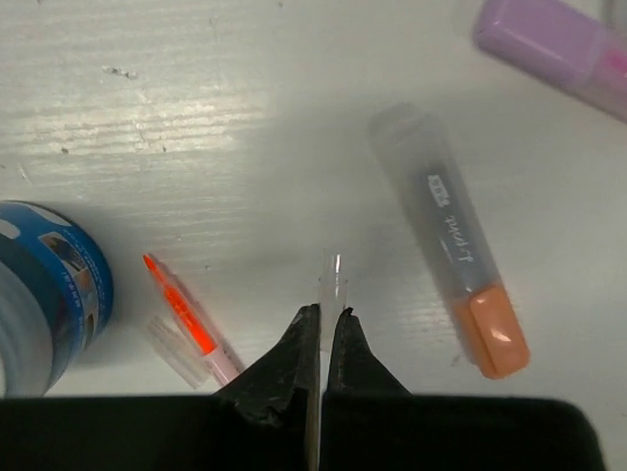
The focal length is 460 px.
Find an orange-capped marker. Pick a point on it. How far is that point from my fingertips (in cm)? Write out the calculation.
Where the fingertips would meet: pixel (330, 322), depth ≈ 14.9 cm
Orange-capped marker: pixel (454, 251), depth ≈ 18.1 cm
Forward = object depth − fingertip depth = 18.1 − 14.9 = 3.2 cm
Right of the fingertips ≈ 4.8 cm
Down from the fingertips ≈ -2.5 cm
Distance = √(forward² + right² + down²) = √(3.2² + 4.8² + (-2.5)²) = 6.3 cm
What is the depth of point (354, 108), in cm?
17.2
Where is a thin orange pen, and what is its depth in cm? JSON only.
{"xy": [192, 319], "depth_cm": 18.0}
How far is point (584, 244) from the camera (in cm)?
20.2
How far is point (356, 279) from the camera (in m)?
0.190
